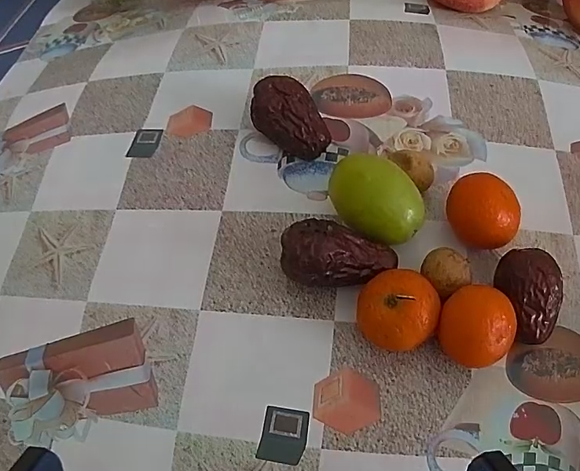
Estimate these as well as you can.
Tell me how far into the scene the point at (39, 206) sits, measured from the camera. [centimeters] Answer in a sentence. The camera sees the point at (39, 206) at a depth of 28.7 cm.
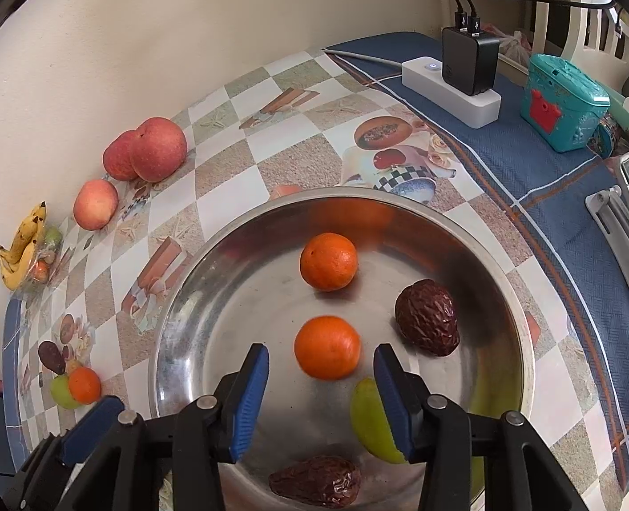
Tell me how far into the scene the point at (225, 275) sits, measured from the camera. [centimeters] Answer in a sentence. The camera sees the point at (225, 275) at a depth of 18.7 cm.
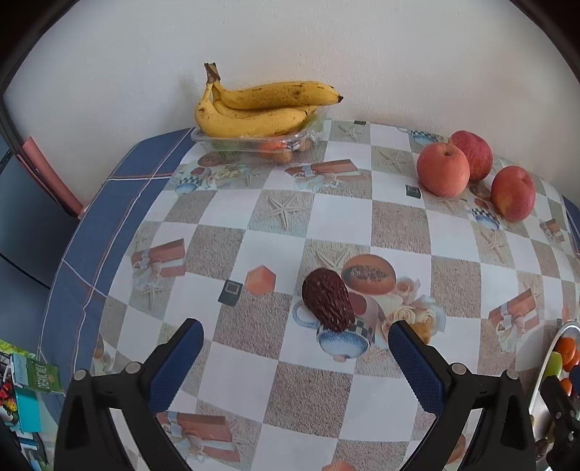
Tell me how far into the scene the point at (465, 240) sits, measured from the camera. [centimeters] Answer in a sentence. The camera sees the point at (465, 240) at a depth of 19.9 cm.
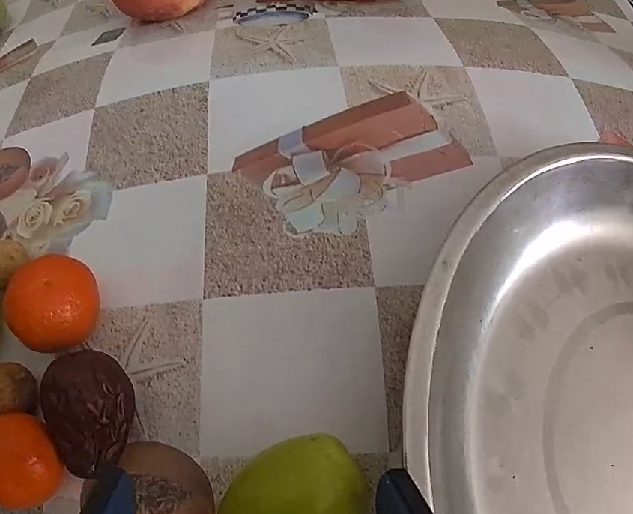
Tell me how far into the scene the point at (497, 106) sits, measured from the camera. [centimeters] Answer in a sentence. The camera sees the point at (497, 106) at a depth of 21.2 cm.
